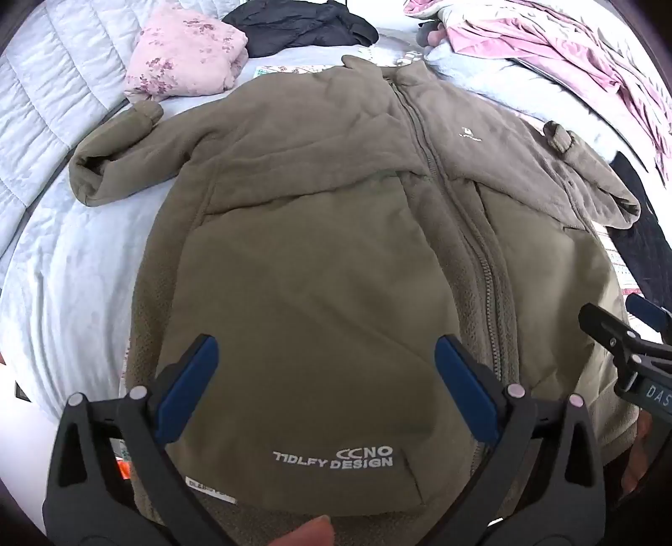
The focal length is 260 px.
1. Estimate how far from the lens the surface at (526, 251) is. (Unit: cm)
19.2 cm
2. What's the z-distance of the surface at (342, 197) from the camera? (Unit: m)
0.220 m
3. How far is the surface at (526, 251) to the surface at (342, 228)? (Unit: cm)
17.7 cm
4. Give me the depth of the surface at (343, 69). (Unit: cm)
35.9 cm
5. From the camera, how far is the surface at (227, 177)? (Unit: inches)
9.2 in
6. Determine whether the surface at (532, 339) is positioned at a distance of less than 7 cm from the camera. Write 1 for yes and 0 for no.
0
